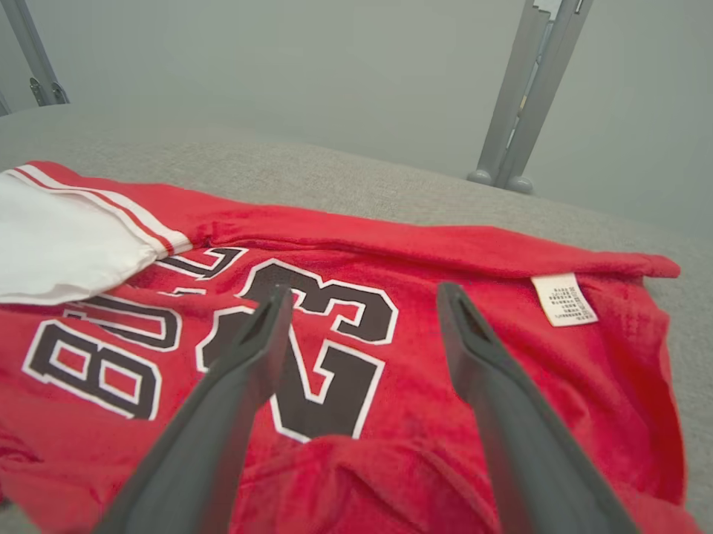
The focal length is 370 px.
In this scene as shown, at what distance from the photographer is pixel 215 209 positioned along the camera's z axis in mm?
225

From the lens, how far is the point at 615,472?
0.141 metres

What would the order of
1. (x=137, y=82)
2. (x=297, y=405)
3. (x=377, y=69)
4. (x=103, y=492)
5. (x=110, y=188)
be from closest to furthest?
(x=103, y=492), (x=297, y=405), (x=110, y=188), (x=377, y=69), (x=137, y=82)

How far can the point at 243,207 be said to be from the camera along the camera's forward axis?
0.770 ft

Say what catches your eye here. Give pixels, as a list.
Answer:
- garment (544,386)

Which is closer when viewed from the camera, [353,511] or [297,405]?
[353,511]

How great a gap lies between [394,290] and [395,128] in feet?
1.595

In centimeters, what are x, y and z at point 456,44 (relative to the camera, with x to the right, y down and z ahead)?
(14.1, -31.5, 51.1)

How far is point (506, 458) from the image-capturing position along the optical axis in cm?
6.5

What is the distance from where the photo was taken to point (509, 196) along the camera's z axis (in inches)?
12.65

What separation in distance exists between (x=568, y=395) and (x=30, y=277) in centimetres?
26.0

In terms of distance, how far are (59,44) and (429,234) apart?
98.1cm

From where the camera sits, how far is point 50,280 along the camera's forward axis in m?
0.171

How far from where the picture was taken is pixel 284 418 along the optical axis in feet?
0.489

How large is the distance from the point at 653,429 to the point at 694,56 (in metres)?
0.519

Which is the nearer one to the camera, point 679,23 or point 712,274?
point 712,274

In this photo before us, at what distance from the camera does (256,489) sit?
0.397 feet

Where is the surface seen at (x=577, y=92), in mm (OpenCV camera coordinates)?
(308, -243, 504)
